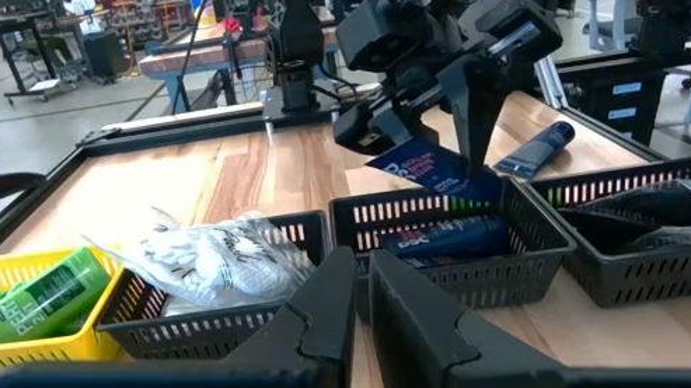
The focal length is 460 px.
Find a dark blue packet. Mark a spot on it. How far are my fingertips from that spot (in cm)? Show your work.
Where the fingertips would meet: at (362, 279), depth: about 11.0 cm
Dark blue packet: at (418, 160), depth: about 31.6 cm
Forward = object depth - fingertip depth = 31.6 - 11.0 = 20.6 cm
Right of the fingertips: about 5.8 cm
Down from the fingertips: about -4.7 cm
Total distance = sqrt(forward^2 + right^2 + down^2) = sqrt(20.6^2 + 5.8^2 + (-4.7)^2) = 21.9 cm
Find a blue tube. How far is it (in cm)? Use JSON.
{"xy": [536, 153], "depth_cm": 50.3}
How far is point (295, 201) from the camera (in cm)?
51.5
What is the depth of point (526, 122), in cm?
61.5
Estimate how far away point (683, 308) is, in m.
0.291
